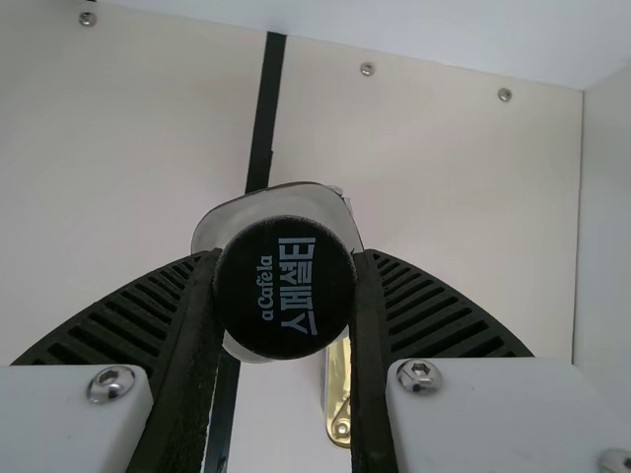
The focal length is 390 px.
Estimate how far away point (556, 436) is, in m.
0.054
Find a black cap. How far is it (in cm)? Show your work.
Location: (286, 276)
Edges: (284, 216), (284, 358)
Span in pixels = 358 - 216 = 142 px
Real span ≈ 3.7 cm
Depth = focal length × real span / span in pixels = 390 × 3.7 / 142 = 10.2 cm
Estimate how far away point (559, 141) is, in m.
0.380
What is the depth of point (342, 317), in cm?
10.0
